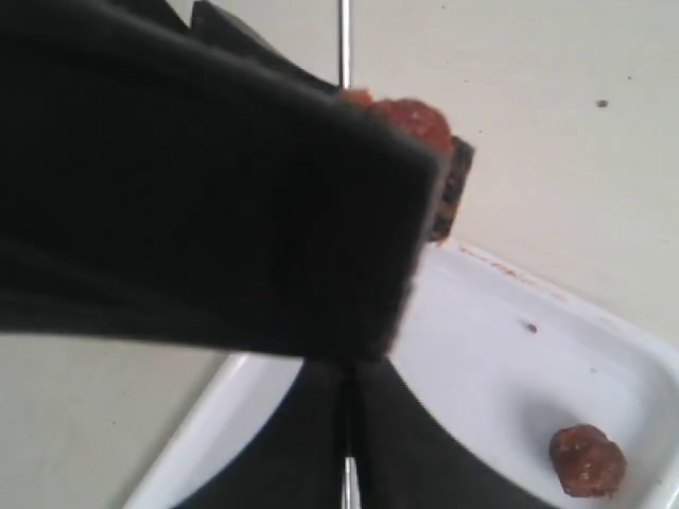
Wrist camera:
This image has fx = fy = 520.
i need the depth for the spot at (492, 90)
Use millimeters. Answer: About 283 mm.
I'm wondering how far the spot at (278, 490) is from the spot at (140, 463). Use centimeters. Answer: Looks like 27.3 cm.
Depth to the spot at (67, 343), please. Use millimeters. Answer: Looks like 376 mm.
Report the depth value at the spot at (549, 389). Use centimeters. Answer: Depth: 20.8 cm.
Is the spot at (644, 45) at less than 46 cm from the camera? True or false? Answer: True
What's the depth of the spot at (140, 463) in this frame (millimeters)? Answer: Estimated at 297 mm.
